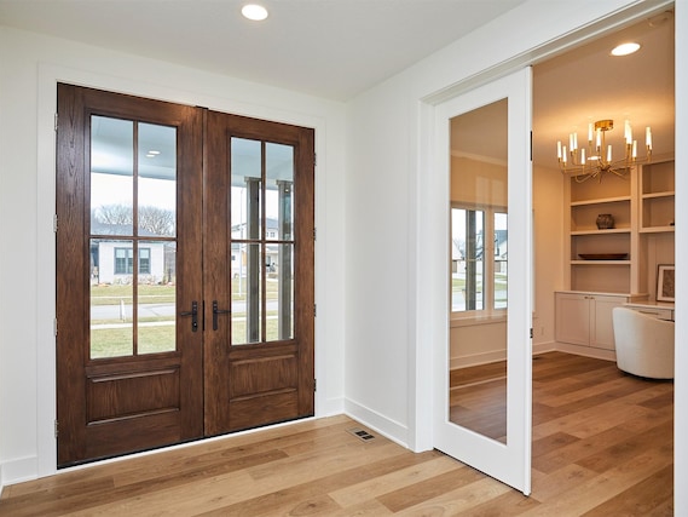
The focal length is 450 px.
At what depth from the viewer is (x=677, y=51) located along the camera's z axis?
5.89ft

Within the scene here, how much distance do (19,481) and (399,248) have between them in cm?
282

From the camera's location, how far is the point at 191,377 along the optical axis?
3268 mm

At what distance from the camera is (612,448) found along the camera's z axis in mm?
3213

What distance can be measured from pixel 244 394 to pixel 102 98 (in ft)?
7.67

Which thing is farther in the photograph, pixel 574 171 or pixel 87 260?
pixel 574 171

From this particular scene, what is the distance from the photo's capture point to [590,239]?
7.03 m

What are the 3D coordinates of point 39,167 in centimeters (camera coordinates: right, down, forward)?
(-189, -56, 278)

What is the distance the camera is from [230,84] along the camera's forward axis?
3.44 meters

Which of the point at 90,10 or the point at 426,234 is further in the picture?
the point at 426,234

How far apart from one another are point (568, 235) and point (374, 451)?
5328 millimetres

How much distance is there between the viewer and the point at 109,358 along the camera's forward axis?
3.00 meters

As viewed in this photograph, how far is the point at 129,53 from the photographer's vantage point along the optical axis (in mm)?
3059

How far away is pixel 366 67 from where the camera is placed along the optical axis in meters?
3.24

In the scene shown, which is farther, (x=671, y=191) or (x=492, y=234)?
(x=671, y=191)

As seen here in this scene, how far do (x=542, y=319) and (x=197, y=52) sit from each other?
19.3 feet

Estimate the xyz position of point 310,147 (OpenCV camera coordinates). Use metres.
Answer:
(-0.29, -0.94, 3.80)

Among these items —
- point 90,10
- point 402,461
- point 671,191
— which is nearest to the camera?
point 90,10

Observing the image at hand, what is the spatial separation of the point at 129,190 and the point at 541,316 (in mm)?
5879

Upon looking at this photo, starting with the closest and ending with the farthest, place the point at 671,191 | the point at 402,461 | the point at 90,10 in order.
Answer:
the point at 90,10
the point at 402,461
the point at 671,191

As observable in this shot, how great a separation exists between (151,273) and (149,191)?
1.86 feet

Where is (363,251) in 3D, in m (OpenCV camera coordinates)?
(0.16, -0.06, 3.75)

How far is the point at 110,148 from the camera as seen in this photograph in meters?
3.03
